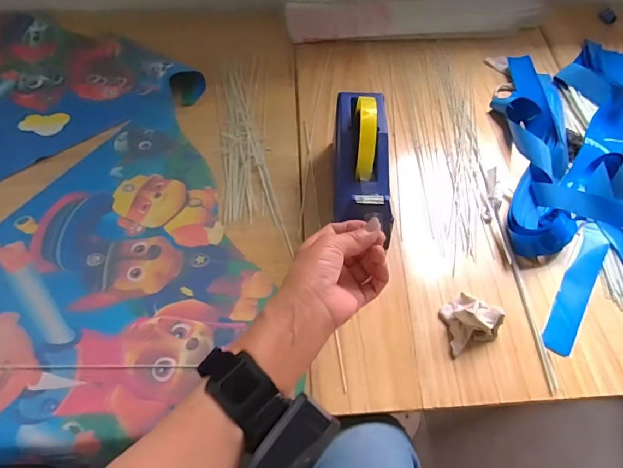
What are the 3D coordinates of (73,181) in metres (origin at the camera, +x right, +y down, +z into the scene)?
(-0.338, -0.075, 0.631)

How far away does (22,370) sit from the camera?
483 mm

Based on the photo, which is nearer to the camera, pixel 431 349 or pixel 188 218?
pixel 431 349

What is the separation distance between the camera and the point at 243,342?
32.7 cm

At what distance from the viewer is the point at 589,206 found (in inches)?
23.28

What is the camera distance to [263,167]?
2.105 feet

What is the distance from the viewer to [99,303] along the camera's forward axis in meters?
0.527

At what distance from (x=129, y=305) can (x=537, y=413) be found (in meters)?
0.812

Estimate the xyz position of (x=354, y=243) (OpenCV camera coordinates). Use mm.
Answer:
(40, 8, 394)

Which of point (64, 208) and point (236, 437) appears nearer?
point (236, 437)

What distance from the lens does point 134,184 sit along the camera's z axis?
0.628 meters

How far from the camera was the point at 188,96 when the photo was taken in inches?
28.72

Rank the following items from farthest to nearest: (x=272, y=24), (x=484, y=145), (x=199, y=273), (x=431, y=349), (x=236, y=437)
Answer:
(x=272, y=24) > (x=484, y=145) > (x=199, y=273) > (x=431, y=349) > (x=236, y=437)

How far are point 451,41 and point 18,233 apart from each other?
0.785 meters

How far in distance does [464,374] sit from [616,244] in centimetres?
28.5

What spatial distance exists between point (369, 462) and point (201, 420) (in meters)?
0.207

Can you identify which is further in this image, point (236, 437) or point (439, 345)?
point (439, 345)

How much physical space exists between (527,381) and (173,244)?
1.494 feet

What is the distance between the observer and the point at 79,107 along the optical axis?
0.712 m

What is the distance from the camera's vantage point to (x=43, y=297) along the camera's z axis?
0.531m

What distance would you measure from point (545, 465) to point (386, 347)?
0.619m

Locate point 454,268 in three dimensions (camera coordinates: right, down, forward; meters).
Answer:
(0.184, 0.045, 0.551)

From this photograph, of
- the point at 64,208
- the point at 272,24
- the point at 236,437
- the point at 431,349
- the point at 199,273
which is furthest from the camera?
the point at 272,24
